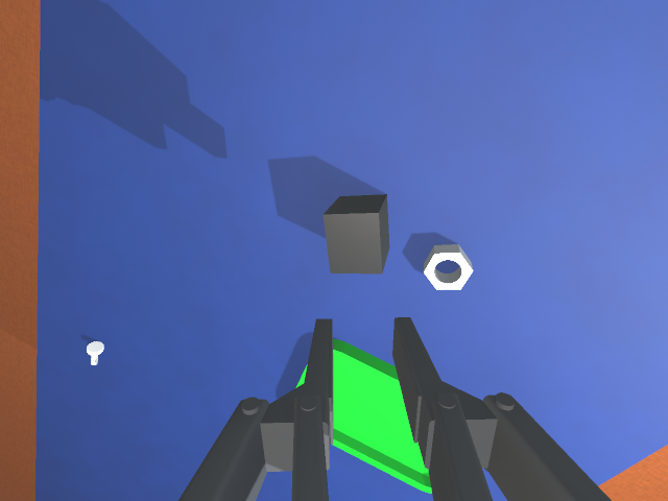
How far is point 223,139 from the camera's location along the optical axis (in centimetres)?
23.1

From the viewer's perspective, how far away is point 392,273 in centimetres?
23.9

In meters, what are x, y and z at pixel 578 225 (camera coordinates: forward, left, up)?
(0.197, -0.141, 0.014)

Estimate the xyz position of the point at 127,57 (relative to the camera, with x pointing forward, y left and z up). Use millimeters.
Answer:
(225, 135, 127)

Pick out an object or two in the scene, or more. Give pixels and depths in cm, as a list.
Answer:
- bolt (95,351): 34.3 cm
- nut (452,278): 22.1 cm
- block (357,234): 19.0 cm
- tray (373,415): 29.3 cm

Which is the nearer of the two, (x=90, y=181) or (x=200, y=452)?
(x=90, y=181)

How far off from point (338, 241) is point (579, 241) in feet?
0.463

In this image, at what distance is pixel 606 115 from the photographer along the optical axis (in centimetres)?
17.3

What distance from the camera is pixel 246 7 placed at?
0.640 feet

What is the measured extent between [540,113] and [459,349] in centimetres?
16.1

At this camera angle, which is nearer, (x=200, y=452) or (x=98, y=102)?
(x=98, y=102)

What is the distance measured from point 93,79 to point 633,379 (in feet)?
1.368

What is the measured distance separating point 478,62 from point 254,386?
1.007ft

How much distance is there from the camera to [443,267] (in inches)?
8.96

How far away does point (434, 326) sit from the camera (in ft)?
0.810

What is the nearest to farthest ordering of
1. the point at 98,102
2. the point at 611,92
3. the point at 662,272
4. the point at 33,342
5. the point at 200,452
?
the point at 611,92
the point at 662,272
the point at 98,102
the point at 200,452
the point at 33,342

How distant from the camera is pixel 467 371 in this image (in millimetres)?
255

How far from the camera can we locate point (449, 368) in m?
0.258
